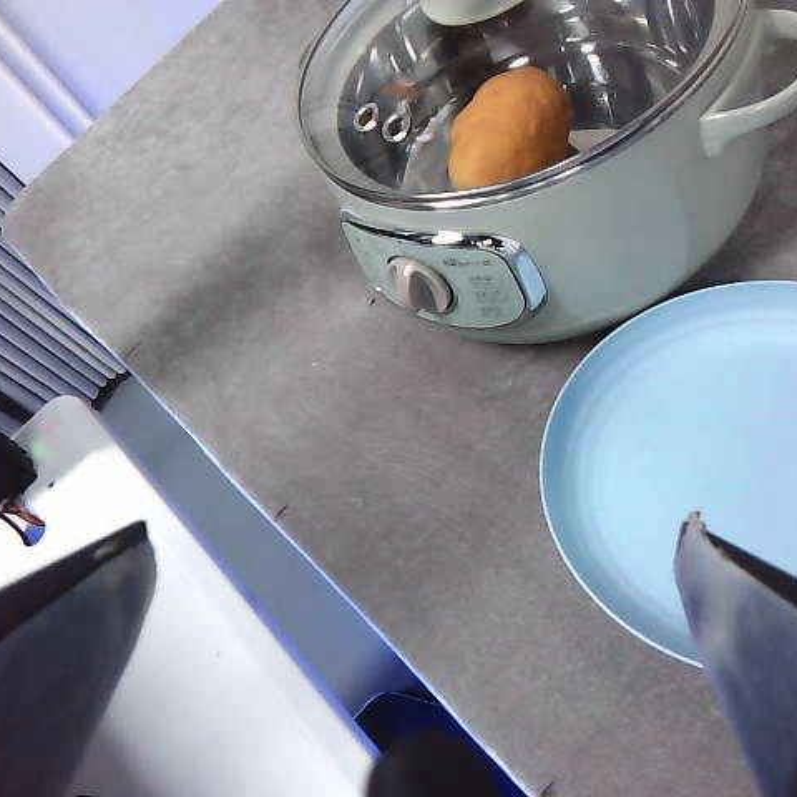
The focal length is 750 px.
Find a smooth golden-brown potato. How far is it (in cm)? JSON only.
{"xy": [510, 133], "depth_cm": 39.8}
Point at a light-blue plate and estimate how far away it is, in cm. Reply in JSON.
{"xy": [767, 407], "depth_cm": 37.7}
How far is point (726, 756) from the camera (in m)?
0.316
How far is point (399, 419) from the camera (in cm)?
46.4
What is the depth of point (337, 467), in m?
0.463
